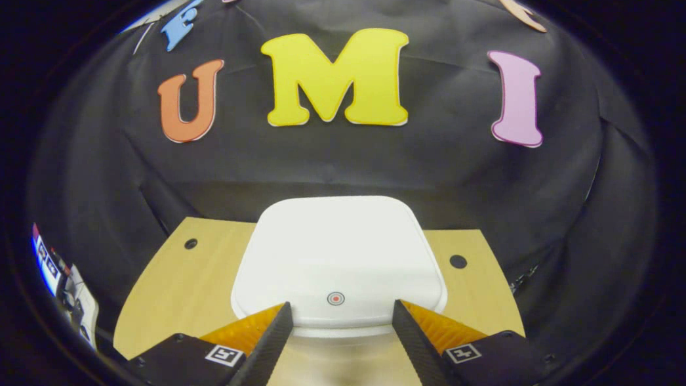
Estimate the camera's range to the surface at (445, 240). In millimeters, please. 579 millimeters.
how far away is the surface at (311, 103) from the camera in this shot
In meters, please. 0.454 meters.
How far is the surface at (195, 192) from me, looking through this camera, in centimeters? 60.9 centimeters.
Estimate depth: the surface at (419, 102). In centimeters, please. 41.8 centimeters.
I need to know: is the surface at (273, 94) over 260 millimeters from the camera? Yes.
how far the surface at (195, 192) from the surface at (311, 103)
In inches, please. 20.6 inches.
